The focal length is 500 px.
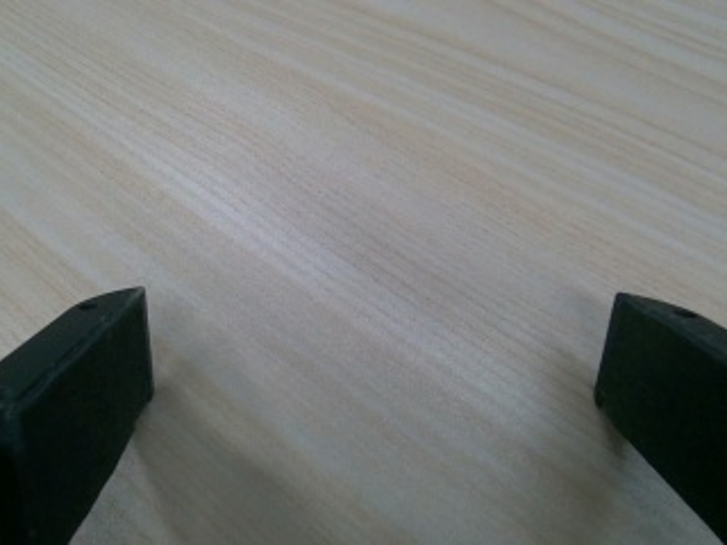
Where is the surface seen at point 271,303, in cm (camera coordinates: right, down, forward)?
(-2.0, 0.7, 10.7)

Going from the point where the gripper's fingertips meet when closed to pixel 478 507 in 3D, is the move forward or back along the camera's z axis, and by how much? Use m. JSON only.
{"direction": "back", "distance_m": 0.021}

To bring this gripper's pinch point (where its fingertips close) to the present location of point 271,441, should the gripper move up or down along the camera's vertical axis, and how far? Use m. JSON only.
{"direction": "down", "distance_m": 0.026}

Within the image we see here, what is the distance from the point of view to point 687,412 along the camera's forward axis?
0.235 feet

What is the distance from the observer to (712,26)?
0.161 metres

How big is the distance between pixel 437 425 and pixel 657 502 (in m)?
0.041

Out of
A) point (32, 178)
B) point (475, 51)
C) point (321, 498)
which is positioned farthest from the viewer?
point (475, 51)

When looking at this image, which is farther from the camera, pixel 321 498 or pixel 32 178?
pixel 32 178

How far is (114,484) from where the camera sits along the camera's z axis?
8.8cm

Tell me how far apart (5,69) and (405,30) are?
119 mm

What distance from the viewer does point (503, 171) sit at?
0.422ft

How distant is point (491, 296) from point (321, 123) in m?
0.064

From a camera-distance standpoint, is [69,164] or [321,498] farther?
[69,164]

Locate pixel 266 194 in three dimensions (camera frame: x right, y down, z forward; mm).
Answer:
(-24, -19, 121)

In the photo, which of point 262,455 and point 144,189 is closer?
point 262,455

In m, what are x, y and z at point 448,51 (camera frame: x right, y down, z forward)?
(0.025, -0.066, 0.149)

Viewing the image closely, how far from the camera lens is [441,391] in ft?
0.330

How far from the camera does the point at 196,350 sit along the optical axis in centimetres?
10.1

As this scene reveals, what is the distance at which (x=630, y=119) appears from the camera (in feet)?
0.460

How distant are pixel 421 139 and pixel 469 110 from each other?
0.018 m

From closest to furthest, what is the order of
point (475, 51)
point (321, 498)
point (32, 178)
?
1. point (321, 498)
2. point (32, 178)
3. point (475, 51)

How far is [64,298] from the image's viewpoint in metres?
0.104

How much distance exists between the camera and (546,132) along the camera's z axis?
0.136 m

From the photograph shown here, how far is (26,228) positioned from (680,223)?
157mm

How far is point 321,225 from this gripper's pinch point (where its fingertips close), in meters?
0.021

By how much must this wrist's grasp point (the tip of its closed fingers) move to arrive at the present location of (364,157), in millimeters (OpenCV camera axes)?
(0, -36, 15)
